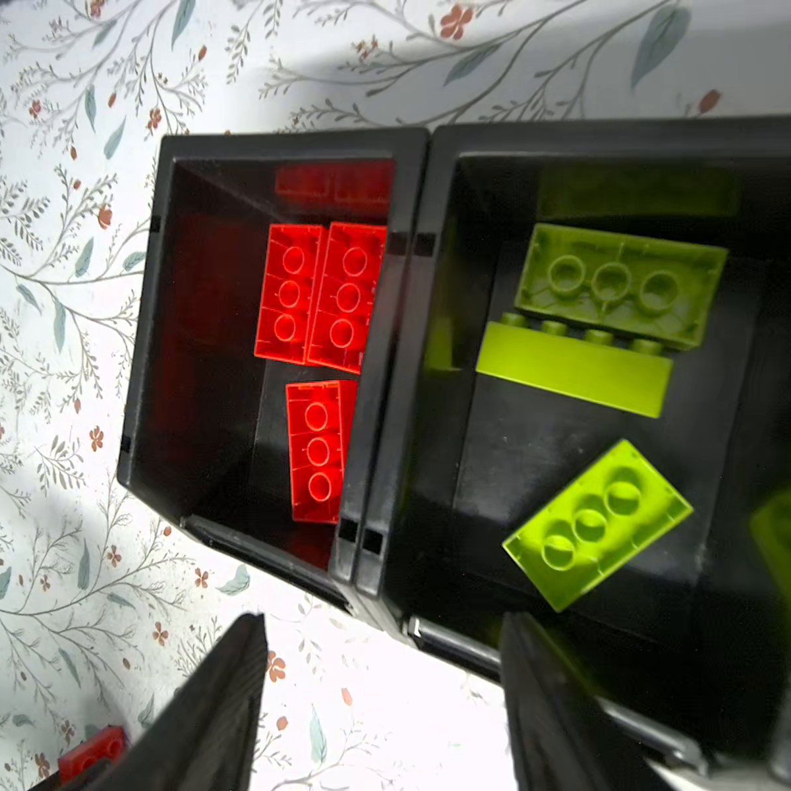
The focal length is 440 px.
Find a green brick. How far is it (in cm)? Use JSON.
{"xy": [620, 503], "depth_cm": 17.2}
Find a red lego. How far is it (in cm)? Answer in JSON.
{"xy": [356, 242], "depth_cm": 20.9}
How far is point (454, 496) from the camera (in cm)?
20.7
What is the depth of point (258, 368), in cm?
24.7
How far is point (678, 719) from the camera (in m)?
0.14
